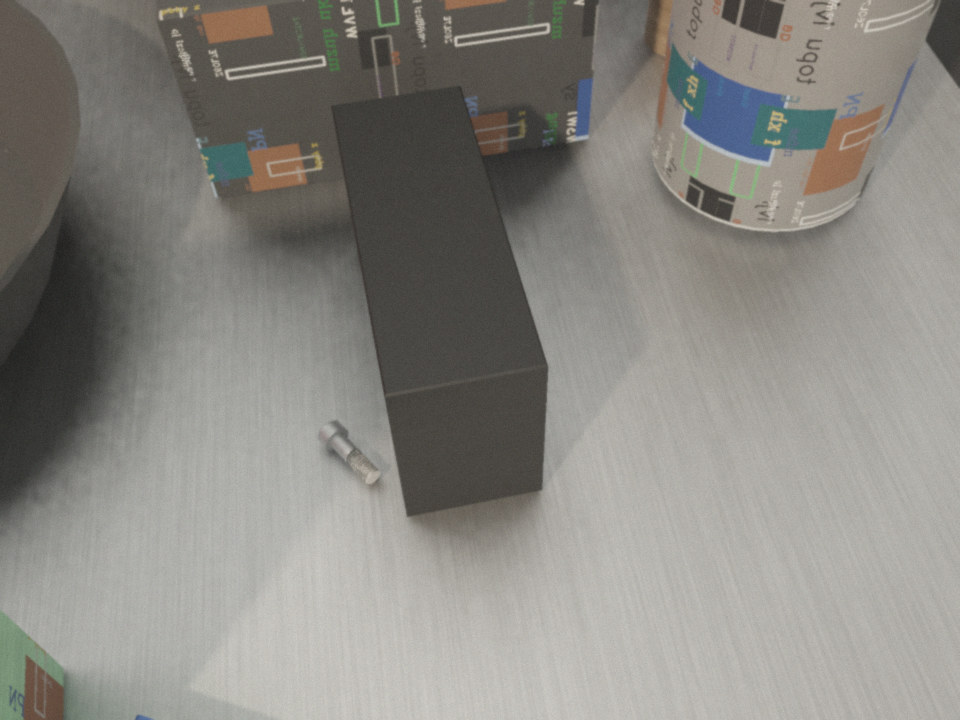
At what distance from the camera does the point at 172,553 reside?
0.257 meters

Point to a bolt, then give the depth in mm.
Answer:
(347, 450), 267 mm

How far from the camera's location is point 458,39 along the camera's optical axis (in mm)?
305

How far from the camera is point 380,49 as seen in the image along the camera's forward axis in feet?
0.991

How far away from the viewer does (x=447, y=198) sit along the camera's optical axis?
25.1 cm

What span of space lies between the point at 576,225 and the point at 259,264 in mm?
105

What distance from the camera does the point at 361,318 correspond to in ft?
0.995

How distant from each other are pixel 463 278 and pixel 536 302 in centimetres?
7.4

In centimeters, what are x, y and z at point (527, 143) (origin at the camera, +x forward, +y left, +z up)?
(34.5, -1.7, 7.7)

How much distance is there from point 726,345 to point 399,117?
118 millimetres

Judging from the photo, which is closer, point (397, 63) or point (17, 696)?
point (17, 696)

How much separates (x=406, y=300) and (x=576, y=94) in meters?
0.136

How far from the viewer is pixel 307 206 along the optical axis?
1.094ft

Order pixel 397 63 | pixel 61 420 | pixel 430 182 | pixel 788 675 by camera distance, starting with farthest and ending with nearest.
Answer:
pixel 397 63, pixel 61 420, pixel 430 182, pixel 788 675

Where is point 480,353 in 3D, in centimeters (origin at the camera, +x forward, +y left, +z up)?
(22.1, 0.0, 0.1)

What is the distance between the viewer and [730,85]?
0.279 m

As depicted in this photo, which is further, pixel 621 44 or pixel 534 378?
pixel 621 44

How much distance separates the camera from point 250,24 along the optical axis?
0.287 m
